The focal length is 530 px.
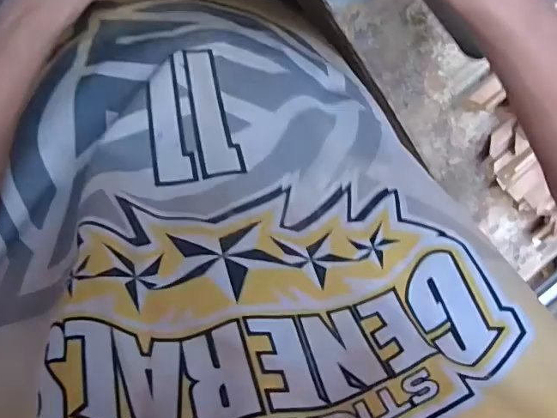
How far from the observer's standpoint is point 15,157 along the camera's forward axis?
372mm

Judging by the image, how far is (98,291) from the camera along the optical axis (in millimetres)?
232

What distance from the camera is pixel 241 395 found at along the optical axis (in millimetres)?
203

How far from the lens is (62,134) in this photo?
14.68 inches

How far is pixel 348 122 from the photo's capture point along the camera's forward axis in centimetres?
33.8

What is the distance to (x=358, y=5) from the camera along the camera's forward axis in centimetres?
44.9

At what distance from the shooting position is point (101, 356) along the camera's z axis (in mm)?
207

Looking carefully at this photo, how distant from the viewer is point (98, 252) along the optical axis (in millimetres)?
248

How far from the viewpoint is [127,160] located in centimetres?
30.9
